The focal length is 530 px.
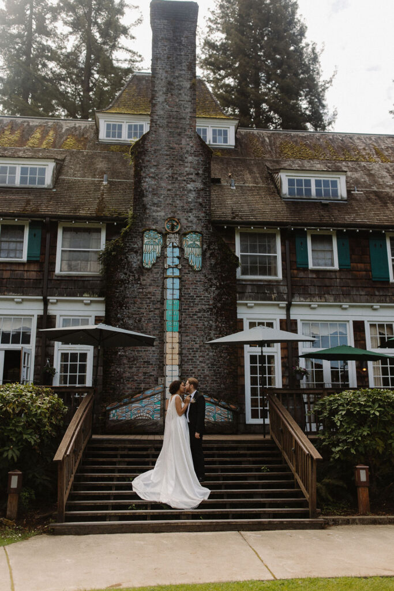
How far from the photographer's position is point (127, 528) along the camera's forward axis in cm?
795

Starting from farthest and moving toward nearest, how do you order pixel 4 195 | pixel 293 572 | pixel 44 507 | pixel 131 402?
pixel 4 195, pixel 131 402, pixel 44 507, pixel 293 572

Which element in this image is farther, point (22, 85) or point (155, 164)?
point (22, 85)

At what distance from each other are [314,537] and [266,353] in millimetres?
7838

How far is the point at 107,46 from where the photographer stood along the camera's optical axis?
31.8 m

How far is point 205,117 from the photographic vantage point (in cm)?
2105

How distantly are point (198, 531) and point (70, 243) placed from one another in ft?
32.8

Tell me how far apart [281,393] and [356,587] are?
630 cm

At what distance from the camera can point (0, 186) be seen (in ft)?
54.9

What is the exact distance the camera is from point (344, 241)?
1634cm

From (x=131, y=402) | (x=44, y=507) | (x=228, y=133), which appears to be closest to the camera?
(x=44, y=507)

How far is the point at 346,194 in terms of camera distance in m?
17.7

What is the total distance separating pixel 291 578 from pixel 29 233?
12.4 meters

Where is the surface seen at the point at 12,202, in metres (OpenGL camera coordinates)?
(-5.55, 2.79, -15.89)

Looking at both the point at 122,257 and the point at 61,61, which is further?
the point at 61,61

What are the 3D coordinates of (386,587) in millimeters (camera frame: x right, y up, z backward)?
(1990, -3057, -5527)

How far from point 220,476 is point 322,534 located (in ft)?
7.72

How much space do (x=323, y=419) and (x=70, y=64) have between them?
2782 cm

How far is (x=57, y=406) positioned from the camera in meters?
10.1

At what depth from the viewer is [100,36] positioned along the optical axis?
31828 mm

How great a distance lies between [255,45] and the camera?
3192 cm

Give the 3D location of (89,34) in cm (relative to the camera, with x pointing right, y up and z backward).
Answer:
(-642, 1553, -3138)

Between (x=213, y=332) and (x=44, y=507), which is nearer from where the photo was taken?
(x=44, y=507)
